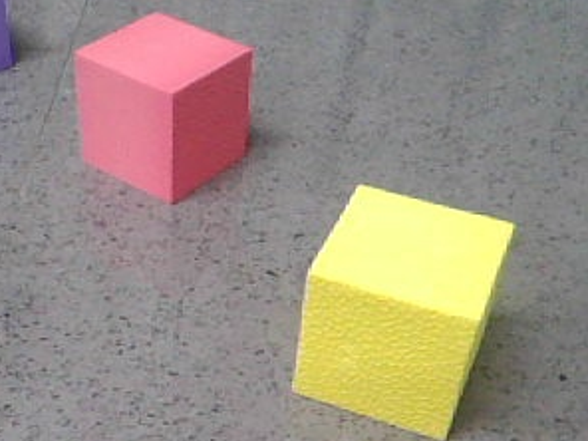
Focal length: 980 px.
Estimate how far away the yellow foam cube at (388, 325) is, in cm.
36.5
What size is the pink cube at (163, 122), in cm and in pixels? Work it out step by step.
Physical size: about 9.4 cm
Opposite edges: (163, 14), (163, 199)
Size in the image = 199 - 14 = 185 px
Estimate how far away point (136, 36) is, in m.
0.47
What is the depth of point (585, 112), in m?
0.54
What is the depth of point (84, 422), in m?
0.36
